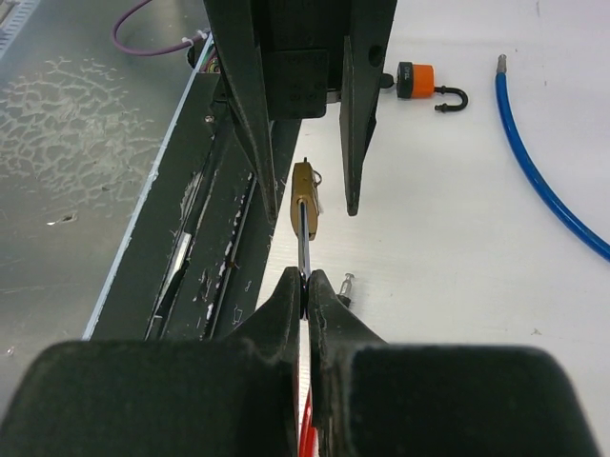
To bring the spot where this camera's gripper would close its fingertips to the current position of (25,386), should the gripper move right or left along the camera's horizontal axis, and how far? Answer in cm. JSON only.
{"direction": "left", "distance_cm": 2.4}

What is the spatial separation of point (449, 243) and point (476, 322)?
82 millimetres

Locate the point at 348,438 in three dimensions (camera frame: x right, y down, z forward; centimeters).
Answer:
(0.4, 2.0, 3.6)

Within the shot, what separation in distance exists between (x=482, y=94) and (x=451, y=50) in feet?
0.27

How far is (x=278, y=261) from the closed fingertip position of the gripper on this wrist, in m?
0.25

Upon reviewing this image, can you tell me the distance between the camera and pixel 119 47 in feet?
1.79

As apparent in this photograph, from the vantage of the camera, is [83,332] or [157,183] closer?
[83,332]

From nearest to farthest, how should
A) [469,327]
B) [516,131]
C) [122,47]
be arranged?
[469,327] < [516,131] < [122,47]

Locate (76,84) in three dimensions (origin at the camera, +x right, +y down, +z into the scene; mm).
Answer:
(-340, -218, 542)

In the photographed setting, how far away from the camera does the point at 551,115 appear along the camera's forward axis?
0.43m

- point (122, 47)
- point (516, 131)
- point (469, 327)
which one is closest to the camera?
point (469, 327)

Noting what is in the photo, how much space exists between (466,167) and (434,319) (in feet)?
0.58

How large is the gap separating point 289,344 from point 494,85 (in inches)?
19.36

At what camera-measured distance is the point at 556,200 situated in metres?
0.38

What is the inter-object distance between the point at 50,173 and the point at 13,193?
0.169 feet

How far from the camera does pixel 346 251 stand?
39.2cm

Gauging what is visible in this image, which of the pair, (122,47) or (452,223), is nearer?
(452,223)

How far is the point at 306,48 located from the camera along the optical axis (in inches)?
7.83

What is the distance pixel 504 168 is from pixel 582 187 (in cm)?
7.9

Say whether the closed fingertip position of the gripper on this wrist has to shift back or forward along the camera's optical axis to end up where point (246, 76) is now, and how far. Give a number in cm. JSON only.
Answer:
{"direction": "forward", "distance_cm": 2.9}

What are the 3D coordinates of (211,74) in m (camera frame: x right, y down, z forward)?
(-0.135, -0.219, 0.514)

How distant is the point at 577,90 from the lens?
0.44 metres

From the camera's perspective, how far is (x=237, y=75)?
178 mm

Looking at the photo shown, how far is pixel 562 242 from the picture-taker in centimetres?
37.0

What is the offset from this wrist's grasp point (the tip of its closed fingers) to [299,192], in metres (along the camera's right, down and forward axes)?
(-0.003, -0.037, 0.022)

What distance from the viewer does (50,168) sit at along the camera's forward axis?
481 mm

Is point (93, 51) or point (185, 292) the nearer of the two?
point (185, 292)
